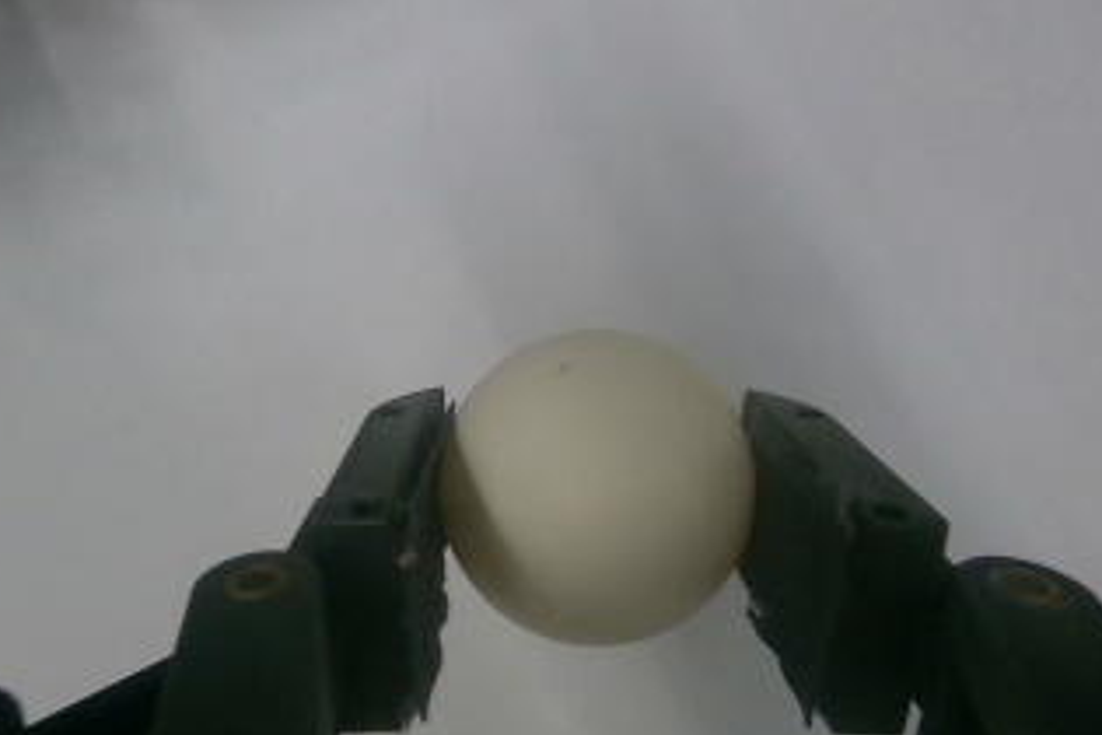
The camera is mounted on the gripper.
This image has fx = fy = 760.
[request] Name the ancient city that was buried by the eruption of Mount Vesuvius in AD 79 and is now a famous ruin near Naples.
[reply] Pompeii
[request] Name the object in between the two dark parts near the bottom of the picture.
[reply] It is a plain cream-coloured ball.
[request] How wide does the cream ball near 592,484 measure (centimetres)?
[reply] 3.2 centimeters
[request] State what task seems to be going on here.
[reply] The gripper seems to be picking up or holding a round object.
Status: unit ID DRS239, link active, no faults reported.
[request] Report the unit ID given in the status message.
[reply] DRS239
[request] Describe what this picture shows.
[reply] A dark two-fingered gripper has a smooth cream-coloured ball between its jaws, in front of a plain pale grey background.
